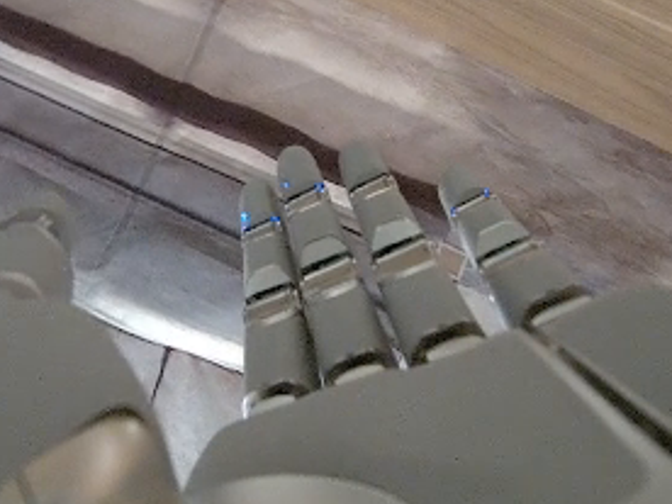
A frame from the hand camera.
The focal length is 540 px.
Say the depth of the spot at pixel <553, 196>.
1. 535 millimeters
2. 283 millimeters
1. 535 millimeters
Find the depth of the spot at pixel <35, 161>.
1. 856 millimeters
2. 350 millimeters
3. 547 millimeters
3. 547 millimeters
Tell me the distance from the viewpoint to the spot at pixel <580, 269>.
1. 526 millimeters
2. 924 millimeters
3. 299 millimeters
1. 526 millimeters
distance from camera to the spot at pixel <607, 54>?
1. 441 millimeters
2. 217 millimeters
1. 441 millimeters
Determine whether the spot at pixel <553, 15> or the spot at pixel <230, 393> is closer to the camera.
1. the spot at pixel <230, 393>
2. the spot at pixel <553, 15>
2. the spot at pixel <553, 15>
